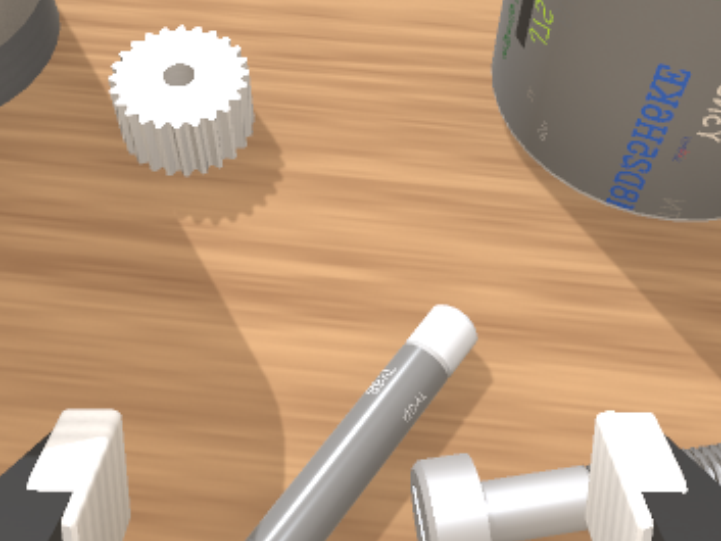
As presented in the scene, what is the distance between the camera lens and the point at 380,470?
0.554 feet

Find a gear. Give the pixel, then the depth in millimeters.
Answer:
(188, 113), 189 millimeters

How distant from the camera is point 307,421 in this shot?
0.17 metres

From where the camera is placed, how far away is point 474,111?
0.21 m

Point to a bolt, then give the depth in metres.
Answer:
[521,507], 0.151 metres

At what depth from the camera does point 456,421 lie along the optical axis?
17.3 centimetres

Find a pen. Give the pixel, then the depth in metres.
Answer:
[293,529], 0.153 metres

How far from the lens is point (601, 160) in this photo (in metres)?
0.18
